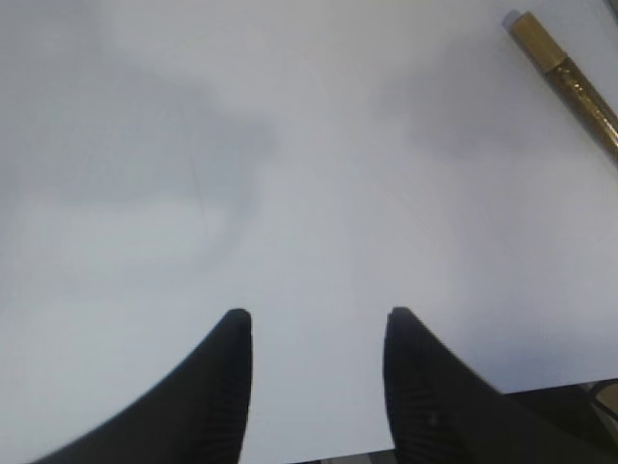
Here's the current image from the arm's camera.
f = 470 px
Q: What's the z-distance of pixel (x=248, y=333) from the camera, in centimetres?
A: In camera coordinates, pixel (x=248, y=333) has a depth of 10.8 cm.
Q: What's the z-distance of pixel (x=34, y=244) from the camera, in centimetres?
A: In camera coordinates, pixel (x=34, y=244) has a depth of 25.0 cm.
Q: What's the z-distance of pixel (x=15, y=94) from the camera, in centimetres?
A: In camera coordinates, pixel (x=15, y=94) has a depth of 23.9 cm.
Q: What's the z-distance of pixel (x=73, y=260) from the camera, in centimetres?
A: In camera coordinates, pixel (x=73, y=260) has a depth of 25.3 cm.
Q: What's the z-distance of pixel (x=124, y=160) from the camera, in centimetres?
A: In camera coordinates, pixel (x=124, y=160) has a depth of 24.7 cm.
